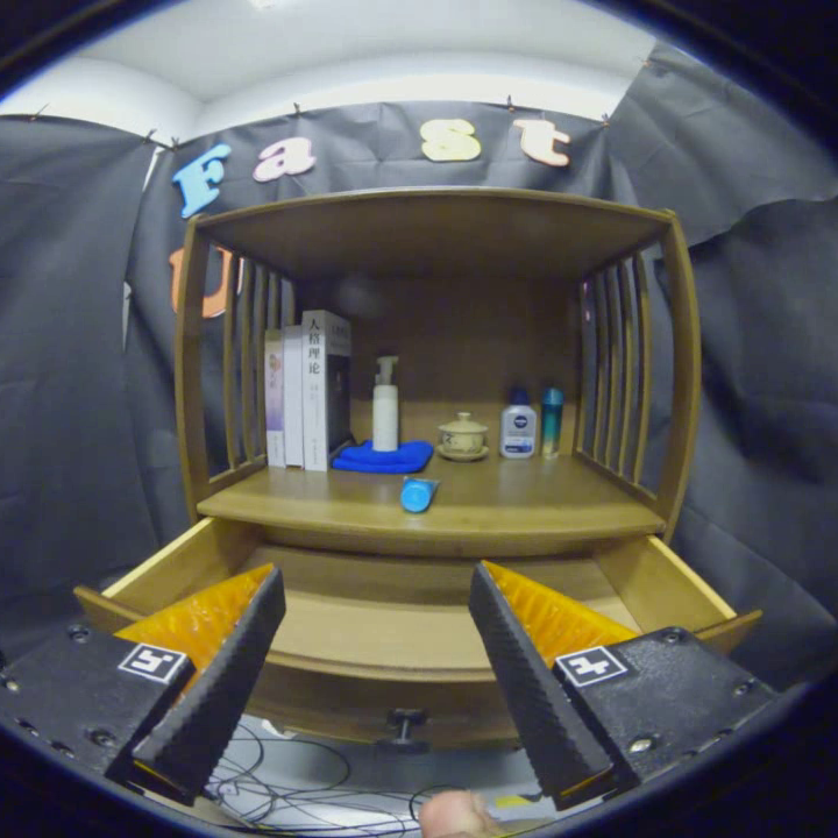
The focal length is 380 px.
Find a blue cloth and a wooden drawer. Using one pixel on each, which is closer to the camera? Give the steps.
Blue cloth: pixel (405, 461), depth ≈ 58.5 cm
Wooden drawer: pixel (380, 650), depth ≈ 30.5 cm
Comparison: 30.5 < 58.5
Closer to the camera: wooden drawer
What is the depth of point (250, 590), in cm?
12.2
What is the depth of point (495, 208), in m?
0.338
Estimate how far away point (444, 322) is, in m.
0.661
